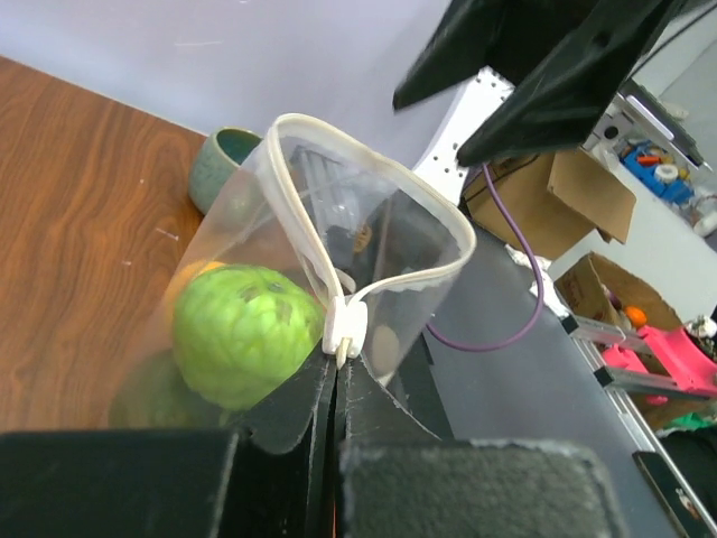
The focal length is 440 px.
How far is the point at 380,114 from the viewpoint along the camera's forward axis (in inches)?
28.48

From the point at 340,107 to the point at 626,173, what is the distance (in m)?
2.342

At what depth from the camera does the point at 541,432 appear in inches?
22.11

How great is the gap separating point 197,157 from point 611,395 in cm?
74.0

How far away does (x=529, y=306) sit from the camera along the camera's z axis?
80.2cm

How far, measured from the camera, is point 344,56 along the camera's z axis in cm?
64.2

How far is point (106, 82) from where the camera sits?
1.968 ft

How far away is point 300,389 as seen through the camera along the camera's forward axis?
9.4cm

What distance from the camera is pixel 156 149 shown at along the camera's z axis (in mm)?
533

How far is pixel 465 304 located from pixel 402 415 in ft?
2.026

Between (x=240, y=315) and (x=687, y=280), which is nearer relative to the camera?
(x=240, y=315)

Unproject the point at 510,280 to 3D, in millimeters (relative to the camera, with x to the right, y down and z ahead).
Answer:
(275, 16, 830)

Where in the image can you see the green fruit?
[247, 334]

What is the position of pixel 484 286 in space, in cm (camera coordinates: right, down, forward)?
(20.5, 2.4, 75.5)

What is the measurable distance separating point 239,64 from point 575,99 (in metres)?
0.532

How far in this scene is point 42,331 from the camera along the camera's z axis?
1.041 feet

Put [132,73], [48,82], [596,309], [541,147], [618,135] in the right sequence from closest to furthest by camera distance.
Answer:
1. [541,147]
2. [48,82]
3. [132,73]
4. [618,135]
5. [596,309]

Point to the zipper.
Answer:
[303,214]

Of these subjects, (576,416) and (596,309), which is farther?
(596,309)
